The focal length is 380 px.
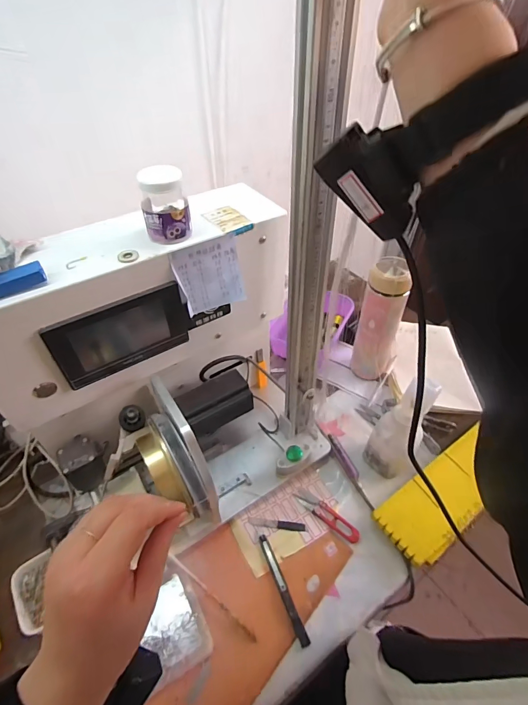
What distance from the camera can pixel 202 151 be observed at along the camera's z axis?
2.086 feet

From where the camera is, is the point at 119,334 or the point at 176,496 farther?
the point at 119,334

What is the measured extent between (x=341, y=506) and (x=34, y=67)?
0.711m

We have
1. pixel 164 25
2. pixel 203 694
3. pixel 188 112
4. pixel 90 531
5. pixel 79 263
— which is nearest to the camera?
pixel 90 531

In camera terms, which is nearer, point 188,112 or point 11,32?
point 11,32

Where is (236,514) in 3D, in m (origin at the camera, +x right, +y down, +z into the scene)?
(-0.039, 0.224, 0.522)

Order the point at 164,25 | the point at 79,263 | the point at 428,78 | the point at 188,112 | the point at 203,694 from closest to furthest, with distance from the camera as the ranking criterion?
1. the point at 428,78
2. the point at 79,263
3. the point at 203,694
4. the point at 164,25
5. the point at 188,112

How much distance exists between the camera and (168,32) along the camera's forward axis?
0.518m

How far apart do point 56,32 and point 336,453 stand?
0.682 m

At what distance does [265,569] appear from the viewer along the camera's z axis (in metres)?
0.480

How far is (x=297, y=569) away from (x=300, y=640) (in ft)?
0.236

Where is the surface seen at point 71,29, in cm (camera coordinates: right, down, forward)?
(-24.5, -41.0, 48.0)

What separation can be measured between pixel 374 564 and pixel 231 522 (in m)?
0.193

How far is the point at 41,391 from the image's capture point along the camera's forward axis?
0.389 meters

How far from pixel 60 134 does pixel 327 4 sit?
44.6 centimetres

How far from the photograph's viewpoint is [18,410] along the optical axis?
38.6 cm

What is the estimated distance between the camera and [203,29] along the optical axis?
53.4cm

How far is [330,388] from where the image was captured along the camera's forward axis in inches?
27.11

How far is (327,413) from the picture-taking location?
0.648 metres

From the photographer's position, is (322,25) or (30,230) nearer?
(322,25)

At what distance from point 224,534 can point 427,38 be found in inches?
20.85

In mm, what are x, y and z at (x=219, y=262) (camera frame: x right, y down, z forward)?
(-49, -97, 411)

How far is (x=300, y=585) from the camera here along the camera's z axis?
1.534 ft
